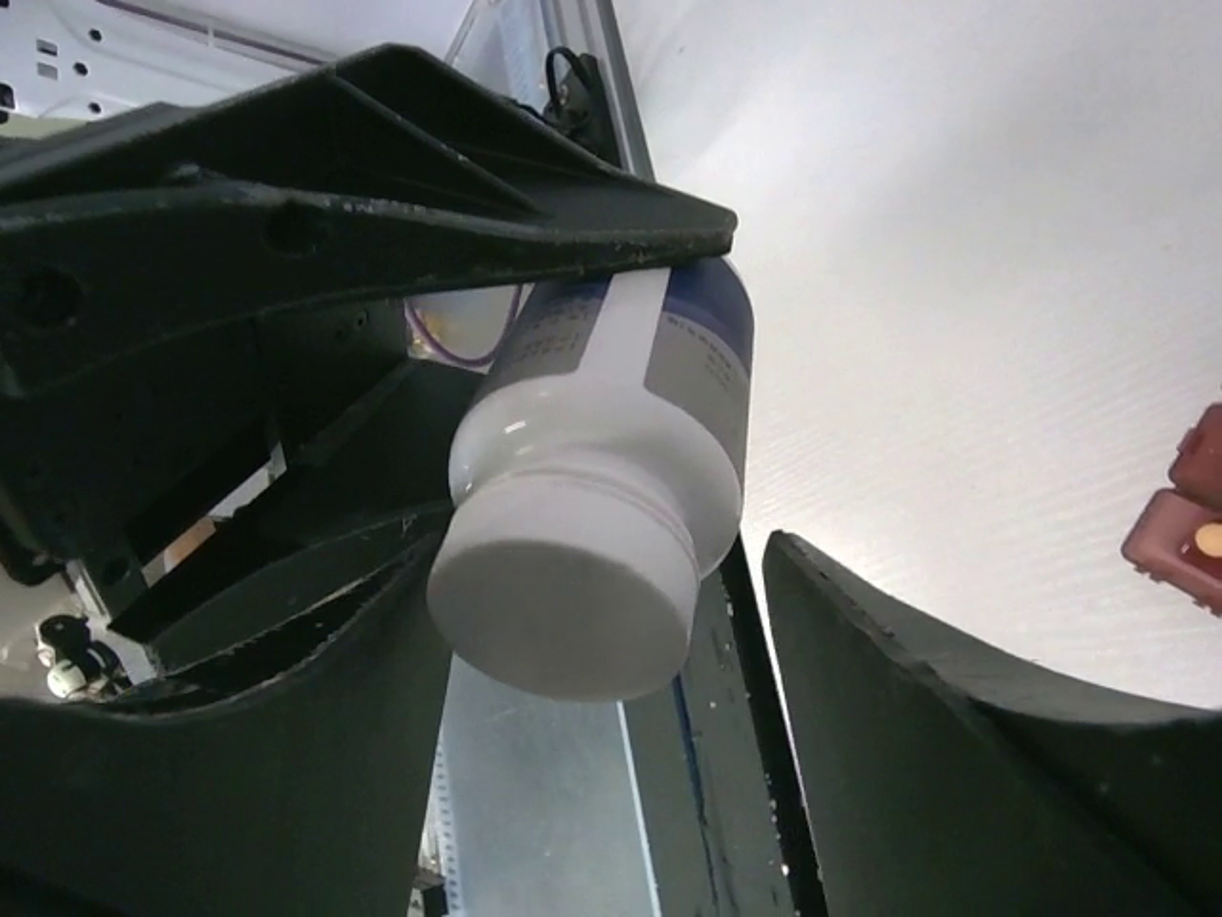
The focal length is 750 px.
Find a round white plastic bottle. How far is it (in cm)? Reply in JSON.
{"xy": [600, 444], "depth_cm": 10.9}
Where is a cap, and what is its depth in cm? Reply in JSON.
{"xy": [566, 577], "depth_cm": 9.9}
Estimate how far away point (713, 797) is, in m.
0.43
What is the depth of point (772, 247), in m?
0.40
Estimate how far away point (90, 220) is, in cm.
9.0
